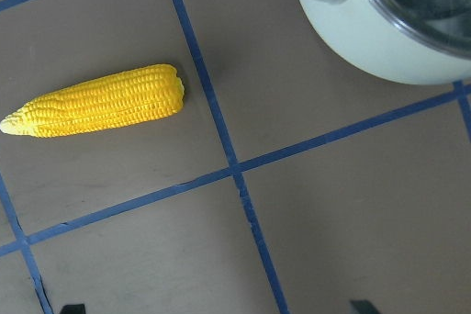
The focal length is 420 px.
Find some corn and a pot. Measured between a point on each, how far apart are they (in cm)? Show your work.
Corn: at (143, 94), depth ≈ 39.4 cm
Pot: at (386, 1), depth ≈ 29.4 cm
Gap in the image plane ≈ 18.4 cm
Depth gap = 39.4 − 29.4 = 10.0 cm
Distance = √(gap in the image plane² + depth gap²) = √(18.4² + 10.0²) = 20.9 cm
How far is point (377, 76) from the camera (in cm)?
42.9
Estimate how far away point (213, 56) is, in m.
0.43
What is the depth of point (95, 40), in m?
0.44
